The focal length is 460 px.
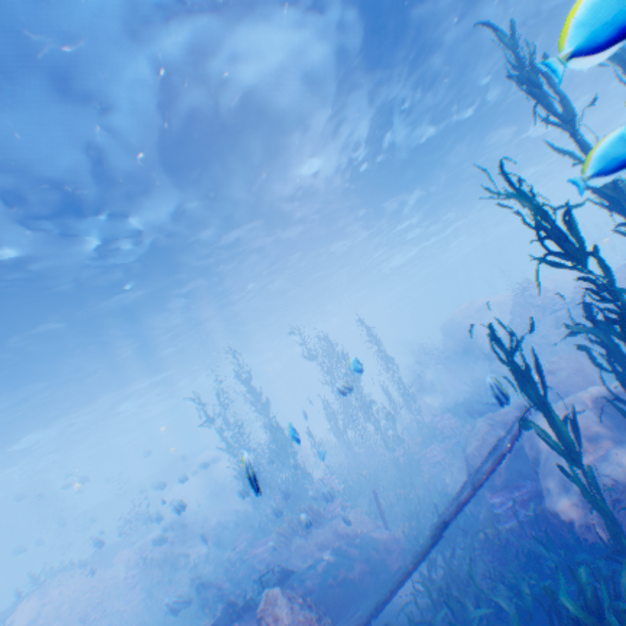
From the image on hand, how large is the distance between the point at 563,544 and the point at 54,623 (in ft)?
67.9

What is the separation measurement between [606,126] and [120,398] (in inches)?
1853

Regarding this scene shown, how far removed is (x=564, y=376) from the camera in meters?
13.2

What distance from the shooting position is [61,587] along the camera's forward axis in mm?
21799

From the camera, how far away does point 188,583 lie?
22531 millimetres

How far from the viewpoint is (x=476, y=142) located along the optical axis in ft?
82.2

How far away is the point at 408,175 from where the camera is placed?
2467 cm

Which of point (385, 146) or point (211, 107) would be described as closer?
point (211, 107)

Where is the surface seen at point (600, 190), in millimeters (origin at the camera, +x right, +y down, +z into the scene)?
(4336, -1862, 6566)

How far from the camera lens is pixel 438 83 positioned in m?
17.0

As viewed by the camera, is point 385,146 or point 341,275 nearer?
point 385,146

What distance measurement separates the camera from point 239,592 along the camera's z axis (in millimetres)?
15489

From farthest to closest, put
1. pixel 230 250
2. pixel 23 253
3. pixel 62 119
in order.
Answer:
pixel 230 250 → pixel 23 253 → pixel 62 119

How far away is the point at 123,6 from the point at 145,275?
12.7 metres

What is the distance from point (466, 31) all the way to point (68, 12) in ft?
39.6

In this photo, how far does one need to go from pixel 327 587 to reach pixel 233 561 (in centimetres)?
998

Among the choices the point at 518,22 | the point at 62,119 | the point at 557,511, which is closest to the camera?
the point at 557,511

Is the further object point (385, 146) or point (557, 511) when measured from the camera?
point (385, 146)

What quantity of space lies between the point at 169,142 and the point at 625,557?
1337 centimetres

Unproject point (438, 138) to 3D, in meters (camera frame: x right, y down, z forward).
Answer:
(6.21, -8.64, 21.90)

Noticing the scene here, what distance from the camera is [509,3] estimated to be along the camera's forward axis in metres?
14.4

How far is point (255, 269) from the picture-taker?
2664 cm

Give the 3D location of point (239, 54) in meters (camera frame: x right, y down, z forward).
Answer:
(-1.77, -6.36, 11.18)
